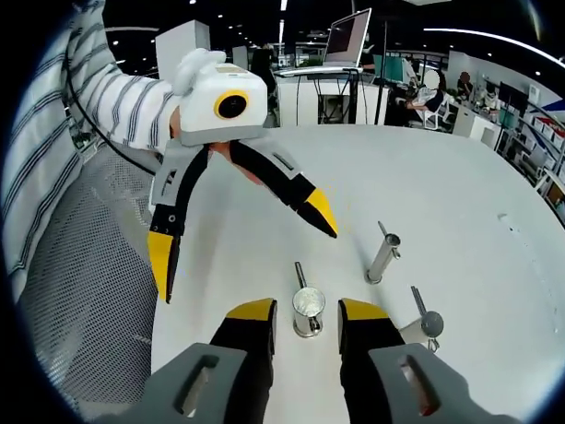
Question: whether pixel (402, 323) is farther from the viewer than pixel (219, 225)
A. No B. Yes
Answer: A.

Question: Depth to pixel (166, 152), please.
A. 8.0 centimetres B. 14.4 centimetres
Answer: B.

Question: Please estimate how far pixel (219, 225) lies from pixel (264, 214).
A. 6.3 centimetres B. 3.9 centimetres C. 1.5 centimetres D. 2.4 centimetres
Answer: A.

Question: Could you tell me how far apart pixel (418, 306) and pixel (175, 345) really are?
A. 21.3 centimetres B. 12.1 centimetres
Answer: A.

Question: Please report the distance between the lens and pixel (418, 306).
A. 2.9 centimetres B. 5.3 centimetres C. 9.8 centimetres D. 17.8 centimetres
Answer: C.

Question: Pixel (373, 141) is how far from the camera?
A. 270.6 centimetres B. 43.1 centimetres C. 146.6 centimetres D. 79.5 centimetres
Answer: B.

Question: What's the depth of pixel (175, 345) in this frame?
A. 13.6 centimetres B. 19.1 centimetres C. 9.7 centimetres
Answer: A.

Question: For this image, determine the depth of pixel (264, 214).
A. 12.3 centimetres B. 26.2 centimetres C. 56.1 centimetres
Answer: B.

